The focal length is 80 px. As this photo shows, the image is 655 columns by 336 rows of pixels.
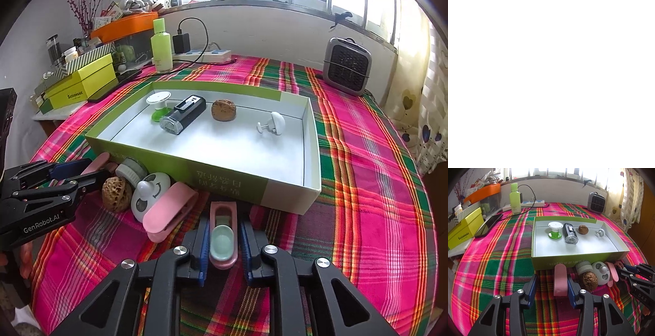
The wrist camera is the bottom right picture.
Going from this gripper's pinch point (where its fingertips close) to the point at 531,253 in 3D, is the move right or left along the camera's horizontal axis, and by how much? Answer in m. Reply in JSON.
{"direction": "left", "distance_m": 0.028}

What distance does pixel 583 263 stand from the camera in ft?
0.399

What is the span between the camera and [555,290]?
0.311 ft

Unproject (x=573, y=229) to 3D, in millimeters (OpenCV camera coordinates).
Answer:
(55, -65, 185)

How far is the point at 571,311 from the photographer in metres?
0.094

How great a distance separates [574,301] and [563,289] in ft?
0.085

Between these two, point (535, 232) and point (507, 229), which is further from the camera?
point (507, 229)

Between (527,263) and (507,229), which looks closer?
(527,263)

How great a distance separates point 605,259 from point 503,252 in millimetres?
220

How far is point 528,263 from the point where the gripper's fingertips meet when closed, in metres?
0.051

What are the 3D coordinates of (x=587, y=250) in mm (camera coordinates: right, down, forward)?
(83, -14, 173)

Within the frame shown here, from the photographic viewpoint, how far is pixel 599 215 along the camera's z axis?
0.384 meters

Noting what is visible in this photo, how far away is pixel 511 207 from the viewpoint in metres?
0.282

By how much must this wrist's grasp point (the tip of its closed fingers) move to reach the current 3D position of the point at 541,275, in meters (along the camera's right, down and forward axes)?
(-0.016, -0.002, 0.001)

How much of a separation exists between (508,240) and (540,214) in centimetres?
17.6

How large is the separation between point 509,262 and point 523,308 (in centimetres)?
10.4

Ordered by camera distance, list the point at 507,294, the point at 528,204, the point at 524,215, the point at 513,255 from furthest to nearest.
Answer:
1. the point at 528,204
2. the point at 524,215
3. the point at 513,255
4. the point at 507,294

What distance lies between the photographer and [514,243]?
17.8 centimetres

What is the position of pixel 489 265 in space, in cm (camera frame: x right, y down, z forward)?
(-13.4, 2.1, 13.4)

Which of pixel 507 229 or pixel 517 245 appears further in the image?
pixel 507 229

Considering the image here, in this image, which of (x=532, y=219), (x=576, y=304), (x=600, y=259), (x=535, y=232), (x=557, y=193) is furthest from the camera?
(x=557, y=193)

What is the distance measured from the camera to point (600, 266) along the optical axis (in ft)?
0.403

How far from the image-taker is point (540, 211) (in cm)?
31.5

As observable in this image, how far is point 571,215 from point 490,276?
357mm

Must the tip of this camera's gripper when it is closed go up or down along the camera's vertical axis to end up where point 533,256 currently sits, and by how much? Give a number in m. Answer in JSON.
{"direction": "up", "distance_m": 0.034}

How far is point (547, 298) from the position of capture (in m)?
0.106

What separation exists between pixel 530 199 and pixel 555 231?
20.47 inches
